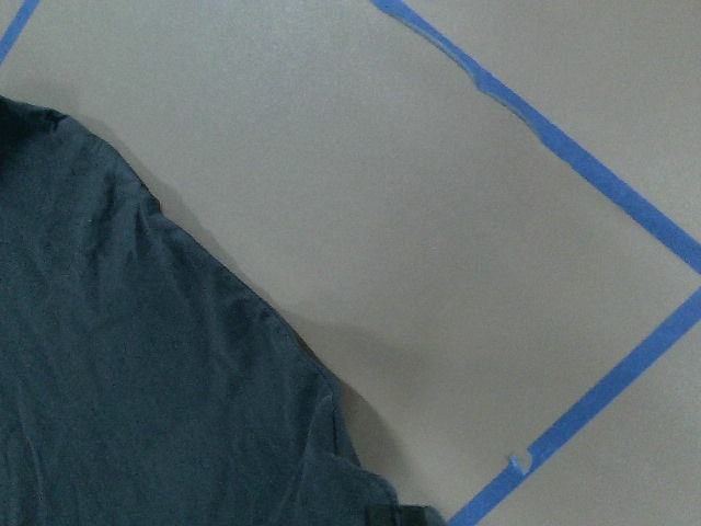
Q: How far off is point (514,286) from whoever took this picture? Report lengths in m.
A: 0.249 m
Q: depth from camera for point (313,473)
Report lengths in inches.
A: 10.2 in
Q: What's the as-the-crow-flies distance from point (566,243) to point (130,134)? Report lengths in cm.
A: 25.2 cm
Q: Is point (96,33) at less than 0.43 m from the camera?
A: Yes
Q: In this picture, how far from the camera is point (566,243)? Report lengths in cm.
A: 24.2 cm
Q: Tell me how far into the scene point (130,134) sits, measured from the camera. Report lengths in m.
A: 0.304 m
